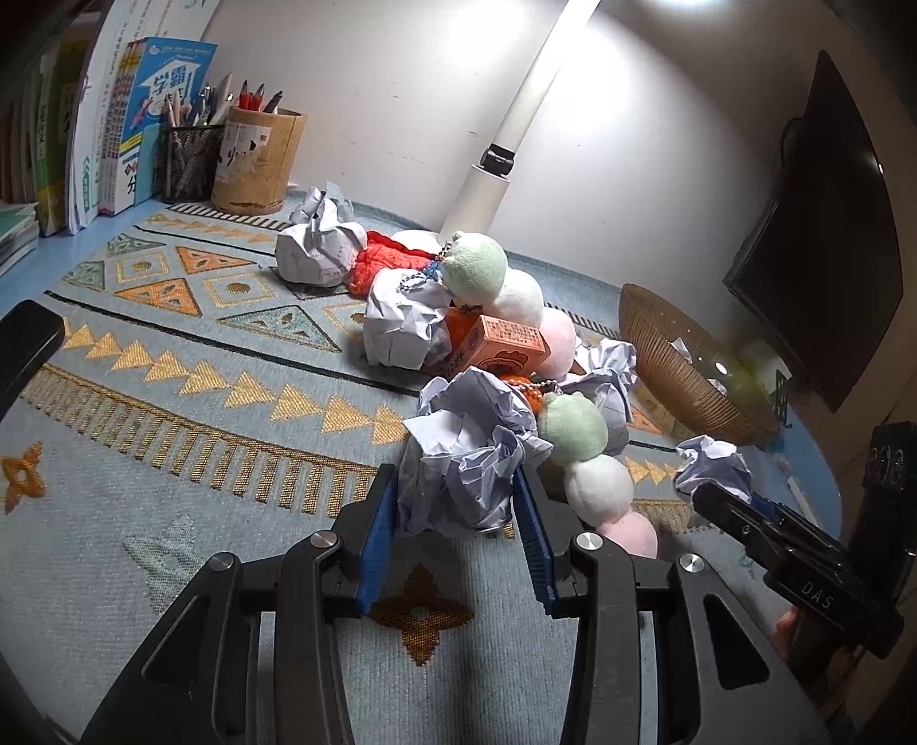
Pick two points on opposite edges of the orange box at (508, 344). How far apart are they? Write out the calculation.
Real size ≈ 5.0 cm
Edges: (458, 347), (546, 343)
Apparent size = √((546 − 458)² + (347 − 343)²) = 88 px
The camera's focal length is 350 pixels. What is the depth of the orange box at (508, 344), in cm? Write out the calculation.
Depth = focal length × real size ÷ apparent size = 350 × 5.0 ÷ 88 = 19.9 cm
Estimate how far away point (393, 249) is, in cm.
26.6
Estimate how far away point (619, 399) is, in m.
0.20
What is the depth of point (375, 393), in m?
0.20
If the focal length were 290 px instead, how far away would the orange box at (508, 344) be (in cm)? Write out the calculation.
Depth = focal length × real size ÷ apparent size = 290 × 5.0 ÷ 88 = 16.5 cm
